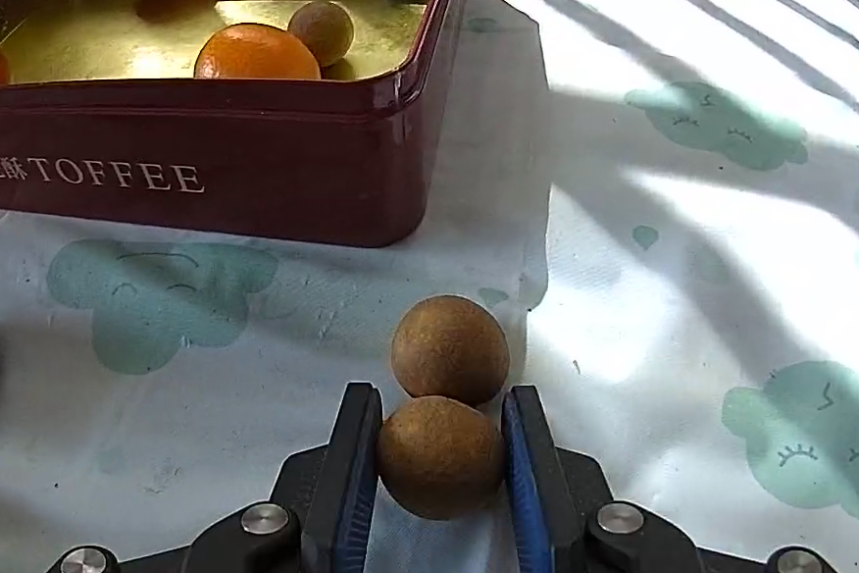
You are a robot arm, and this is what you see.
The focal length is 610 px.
Could you estimate how far the cloud-print cloth near (801, 251) is from the camera? I need it in cm. Round it.
Answer:
Roughly 16 centimeters.
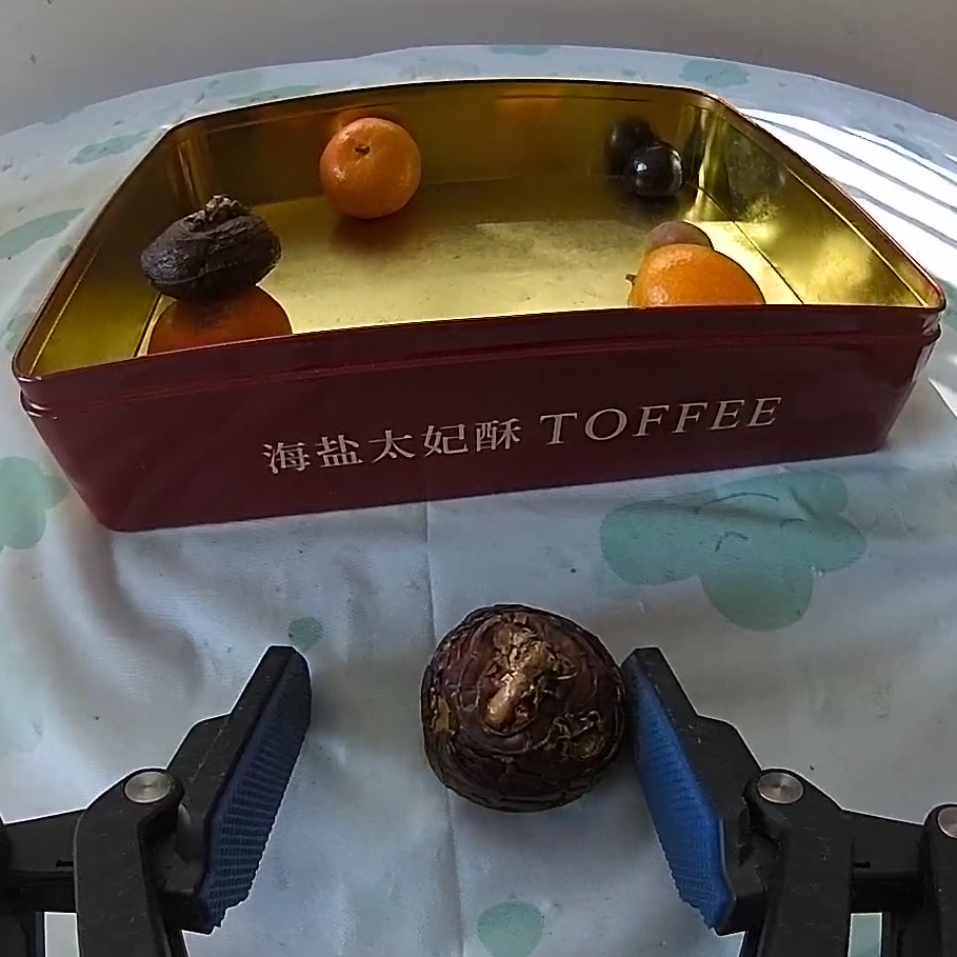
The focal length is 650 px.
Could you estimate how far the dark wrinkled fruit near (524, 721) is from the camera? I need it in cm. Round it.
Answer:
Roughly 10 centimeters.
